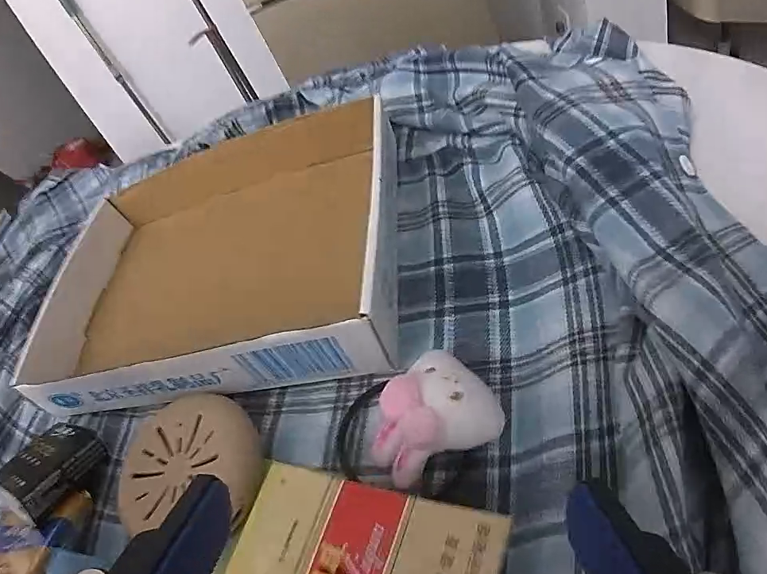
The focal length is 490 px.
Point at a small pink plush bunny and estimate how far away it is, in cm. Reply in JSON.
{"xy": [433, 409], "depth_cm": 16.8}
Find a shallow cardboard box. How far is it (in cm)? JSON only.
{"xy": [247, 265], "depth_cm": 28.5}
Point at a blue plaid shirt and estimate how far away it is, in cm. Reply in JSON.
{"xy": [724, 409], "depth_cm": 11.9}
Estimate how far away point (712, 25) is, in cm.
117.9
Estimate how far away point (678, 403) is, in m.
0.137
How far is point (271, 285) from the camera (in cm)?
26.8
